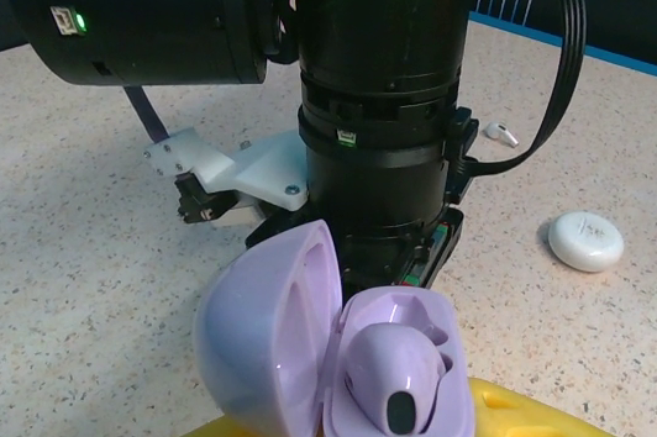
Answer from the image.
Operator: In image pixels, stepping by dx = x of the earbud near (394, 362) minus x of the lid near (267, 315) moves you which way, right or left?
Robot: Right
Operator: An arm moving in from the image's left side grabs the first object it reaches horizontally. Which is it, the lid or the earbud near (394, 362)?
Robot: The lid
